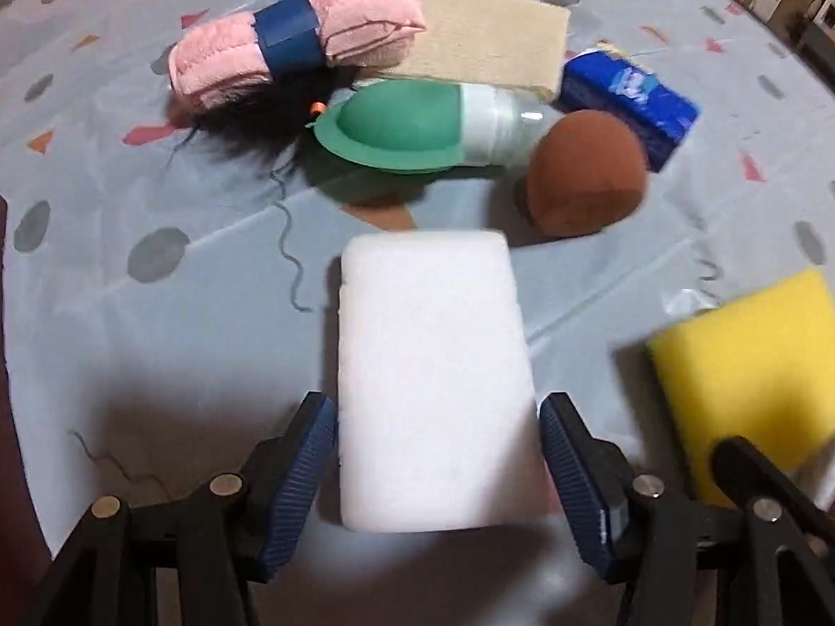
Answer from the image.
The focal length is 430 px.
(1) If the arm must stay on the far side of the white foam block seen at (x=436, y=395) from the yellow sponge, which side of the white foam block seen at (x=436, y=395) should it be on, right or left?
Solution: left
(2) Suppose the robot picks up the yellow sponge, then the white foam block seen at (x=436, y=395). Which way does its hand move between the picks, left or right?
Solution: left
